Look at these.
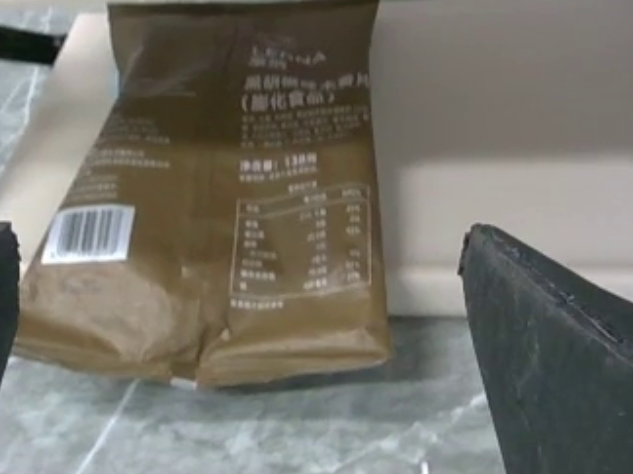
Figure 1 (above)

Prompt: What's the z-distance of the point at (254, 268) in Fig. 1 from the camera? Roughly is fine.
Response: 39 centimetres

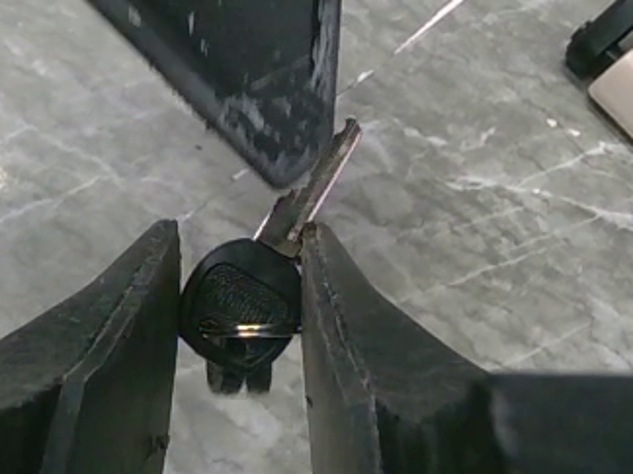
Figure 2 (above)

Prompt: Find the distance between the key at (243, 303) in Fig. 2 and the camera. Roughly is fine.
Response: 14 centimetres

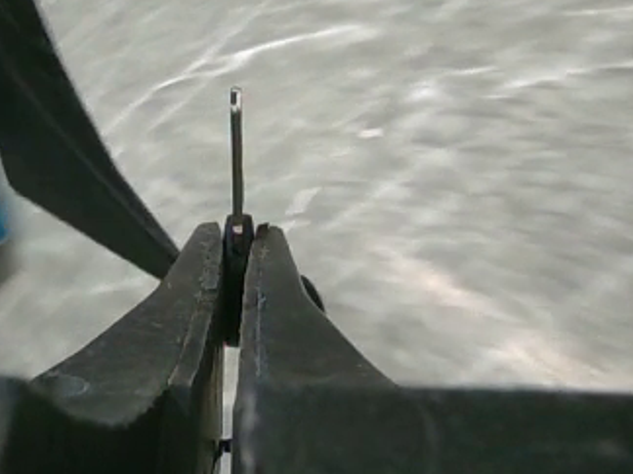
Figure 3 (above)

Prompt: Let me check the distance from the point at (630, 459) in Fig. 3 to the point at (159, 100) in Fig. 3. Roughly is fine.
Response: 50 centimetres

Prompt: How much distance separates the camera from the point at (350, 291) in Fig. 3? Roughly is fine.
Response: 38 centimetres

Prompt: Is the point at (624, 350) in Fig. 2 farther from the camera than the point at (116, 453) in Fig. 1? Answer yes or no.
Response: No

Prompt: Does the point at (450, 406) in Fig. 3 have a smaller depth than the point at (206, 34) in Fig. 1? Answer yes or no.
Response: Yes

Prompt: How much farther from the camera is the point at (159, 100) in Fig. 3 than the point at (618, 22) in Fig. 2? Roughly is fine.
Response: 18 centimetres

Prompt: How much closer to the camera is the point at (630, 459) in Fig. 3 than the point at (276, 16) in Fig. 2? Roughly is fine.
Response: 8 centimetres

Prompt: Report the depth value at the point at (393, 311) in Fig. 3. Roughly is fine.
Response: 36 centimetres

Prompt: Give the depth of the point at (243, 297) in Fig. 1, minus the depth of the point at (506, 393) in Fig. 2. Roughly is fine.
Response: 35 centimetres

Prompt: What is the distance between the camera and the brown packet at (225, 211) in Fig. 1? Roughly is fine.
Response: 41 centimetres

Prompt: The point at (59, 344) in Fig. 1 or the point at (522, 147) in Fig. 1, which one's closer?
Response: The point at (59, 344) in Fig. 1

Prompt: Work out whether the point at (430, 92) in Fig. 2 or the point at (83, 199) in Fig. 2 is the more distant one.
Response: The point at (430, 92) in Fig. 2

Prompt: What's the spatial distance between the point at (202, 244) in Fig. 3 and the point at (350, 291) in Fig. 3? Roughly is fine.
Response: 25 centimetres

